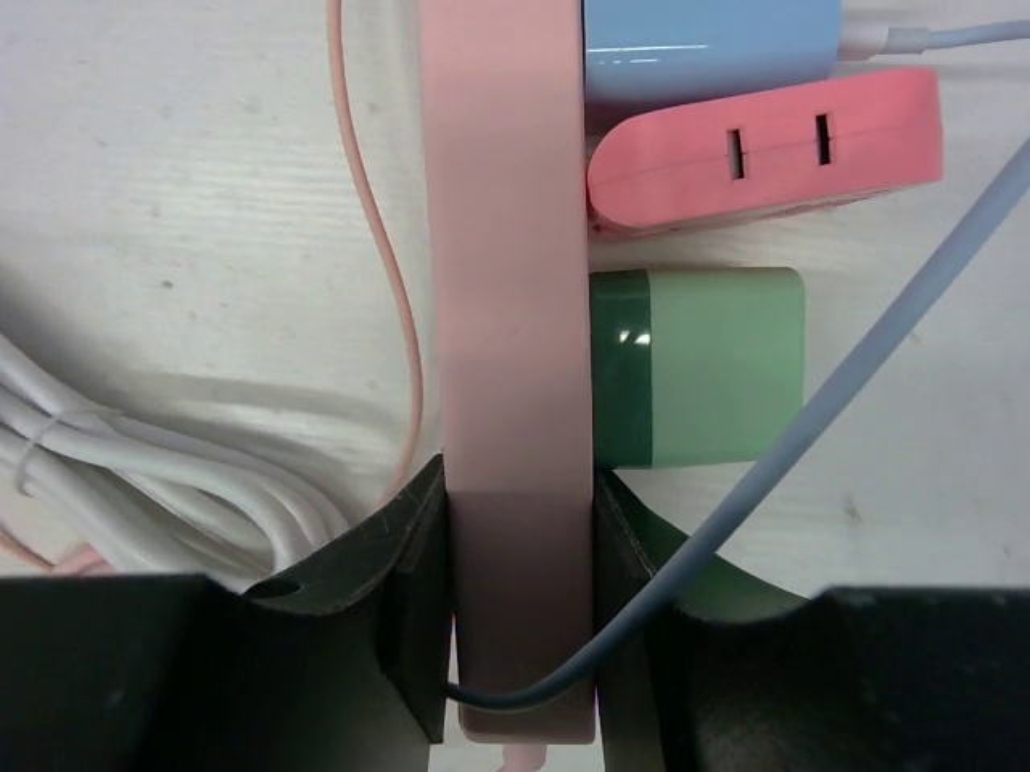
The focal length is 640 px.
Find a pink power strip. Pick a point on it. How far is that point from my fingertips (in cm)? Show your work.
Where the fingertips would meet: at (522, 472), depth ≈ 14.9 cm
Pink power strip: at (831, 143), depth ≈ 10.5 cm
Ahead = object depth − fingertip depth = 10.5 − 14.9 = -4.4 cm
Right of the fingertips ≈ 5.2 cm
Down from the fingertips ≈ -6.0 cm
Total distance = √(ahead² + right² + down²) = √((-4.4)² + 5.2² + (-6.0)²) = 9.1 cm
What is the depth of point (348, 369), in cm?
17.9
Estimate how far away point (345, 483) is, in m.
0.19
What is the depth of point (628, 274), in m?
0.14
